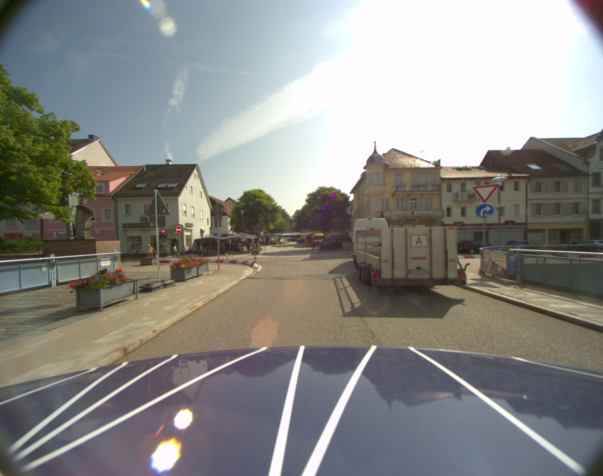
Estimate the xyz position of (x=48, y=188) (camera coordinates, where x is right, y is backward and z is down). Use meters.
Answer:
(-14.13, -11.79, -2.88)

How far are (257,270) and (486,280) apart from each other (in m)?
10.1

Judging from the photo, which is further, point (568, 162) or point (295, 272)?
point (568, 162)

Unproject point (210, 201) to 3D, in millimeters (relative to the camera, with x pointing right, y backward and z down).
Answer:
(-16106, -37113, -6853)

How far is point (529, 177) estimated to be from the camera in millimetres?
26527

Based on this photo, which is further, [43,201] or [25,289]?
[43,201]

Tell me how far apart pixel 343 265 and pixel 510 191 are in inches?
1127

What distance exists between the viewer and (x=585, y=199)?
89.5 feet

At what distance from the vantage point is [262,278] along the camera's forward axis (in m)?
9.33

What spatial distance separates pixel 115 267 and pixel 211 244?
2488 cm

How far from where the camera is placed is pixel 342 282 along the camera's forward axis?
8.09 m

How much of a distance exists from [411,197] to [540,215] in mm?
17142

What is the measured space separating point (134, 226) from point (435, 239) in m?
31.9

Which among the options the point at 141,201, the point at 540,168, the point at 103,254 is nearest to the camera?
the point at 103,254

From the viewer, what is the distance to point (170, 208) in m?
26.4

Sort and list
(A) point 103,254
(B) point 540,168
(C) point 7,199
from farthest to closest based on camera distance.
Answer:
(B) point 540,168
(C) point 7,199
(A) point 103,254

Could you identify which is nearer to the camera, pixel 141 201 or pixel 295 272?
pixel 295 272

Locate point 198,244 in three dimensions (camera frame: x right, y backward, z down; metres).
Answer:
(-14.89, -30.18, 0.59)

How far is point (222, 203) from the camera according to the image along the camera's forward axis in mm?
43674

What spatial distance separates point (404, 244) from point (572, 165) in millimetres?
42100

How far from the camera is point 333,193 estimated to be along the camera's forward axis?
32.2 m

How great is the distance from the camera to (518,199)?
27.1 metres

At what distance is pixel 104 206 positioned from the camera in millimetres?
26114
